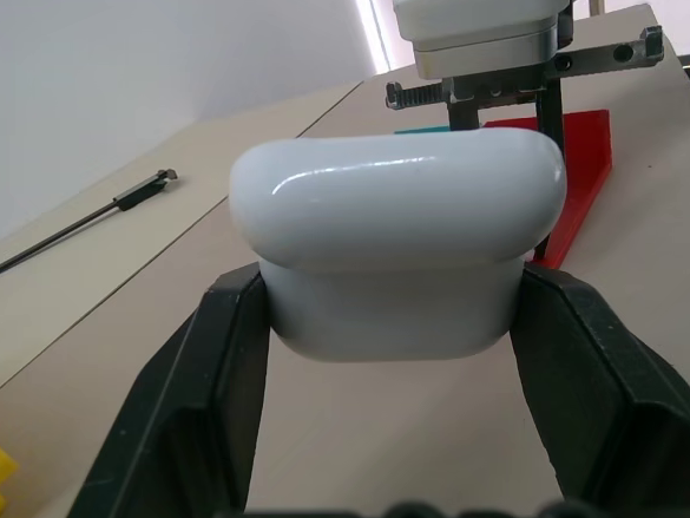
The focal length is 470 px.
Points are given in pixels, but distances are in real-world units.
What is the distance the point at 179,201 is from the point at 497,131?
0.46 metres

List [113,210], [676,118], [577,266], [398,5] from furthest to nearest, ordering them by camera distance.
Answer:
[113,210], [676,118], [577,266], [398,5]

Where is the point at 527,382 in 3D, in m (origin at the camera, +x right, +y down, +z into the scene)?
(0.034, 0.023, 0.086)

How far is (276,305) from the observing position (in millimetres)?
89

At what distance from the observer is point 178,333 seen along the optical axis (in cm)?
7.1

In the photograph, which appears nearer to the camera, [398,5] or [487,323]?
[487,323]

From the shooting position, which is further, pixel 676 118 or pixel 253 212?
pixel 676 118

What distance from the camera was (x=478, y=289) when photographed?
8.2 centimetres

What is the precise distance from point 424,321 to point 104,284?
344mm

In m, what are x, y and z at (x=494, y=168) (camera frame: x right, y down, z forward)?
(0.022, -0.013, 0.067)

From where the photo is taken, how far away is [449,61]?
164 millimetres

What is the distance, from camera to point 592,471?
0.218 ft

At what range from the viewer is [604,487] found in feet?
0.22

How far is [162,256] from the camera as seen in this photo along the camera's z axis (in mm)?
373

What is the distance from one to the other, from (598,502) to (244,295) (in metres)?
0.06

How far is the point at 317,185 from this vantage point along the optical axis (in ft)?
0.23

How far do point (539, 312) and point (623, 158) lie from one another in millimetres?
233

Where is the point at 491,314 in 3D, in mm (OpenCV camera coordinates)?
(27, 10, 85)

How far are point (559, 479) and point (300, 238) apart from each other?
0.184ft

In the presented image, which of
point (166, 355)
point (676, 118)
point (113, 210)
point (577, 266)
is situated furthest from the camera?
point (113, 210)

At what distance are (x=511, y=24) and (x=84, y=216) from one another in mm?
571

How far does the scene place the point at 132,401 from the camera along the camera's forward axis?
0.207ft

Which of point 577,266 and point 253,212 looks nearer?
point 253,212
